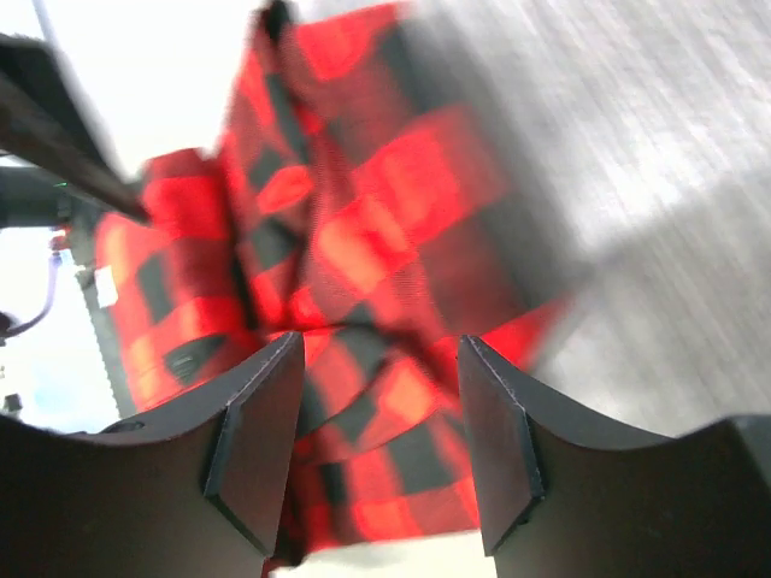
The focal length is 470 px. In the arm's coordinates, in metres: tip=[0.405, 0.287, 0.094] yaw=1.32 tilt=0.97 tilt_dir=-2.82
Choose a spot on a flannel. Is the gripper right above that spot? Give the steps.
Flannel: pixel (352, 189)
Going straight down, the gripper lands at: (470, 320)
Offset right in the image ≈ -0.062 m
Offset up in the image ≈ 0.056 m
Image right, in the arm's axes = (cos(yaw), sin(yaw)) = (cos(1.32), sin(1.32)) = (0.248, 0.969)
Image up, in the arm's axes = (-sin(yaw), cos(yaw)) = (-0.969, 0.248)
Move = offset right · image right + offset up · image up = -0.062 · (0.248, 0.969) + 0.056 · (-0.969, 0.248) = (-0.070, -0.046) m
New position = tip + move = (0.405, 0.287) + (-0.070, -0.046) = (0.335, 0.241) m
Distance to move = √((-0.070)² + (-0.046)²) = 0.084 m
Lined up (within 0.02 m)? 0.084 ≥ 0.02, so no
